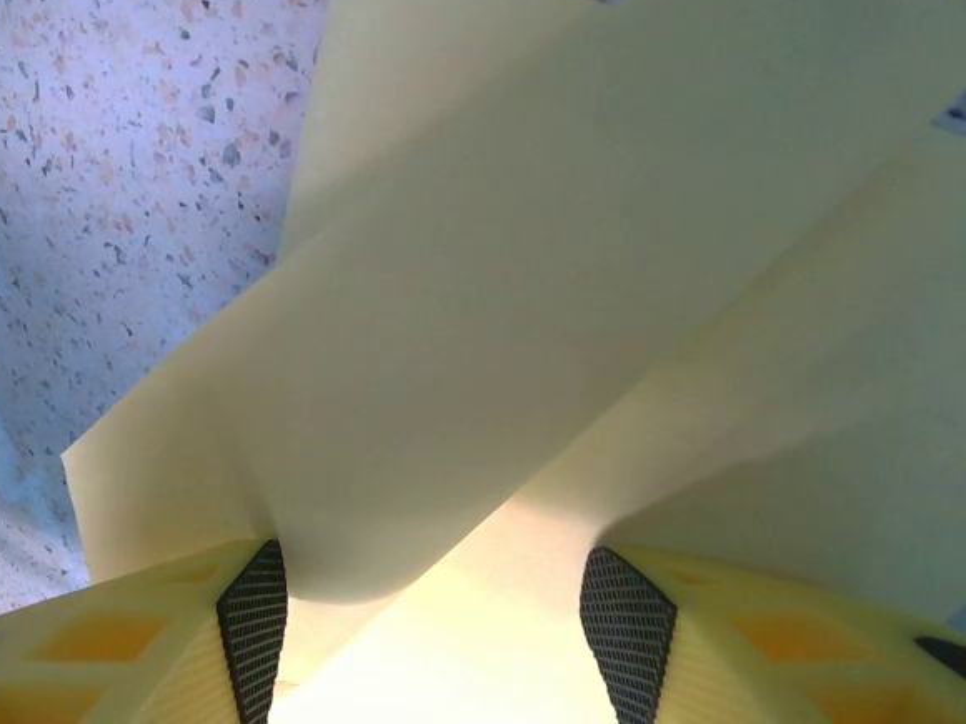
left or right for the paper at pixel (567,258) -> right
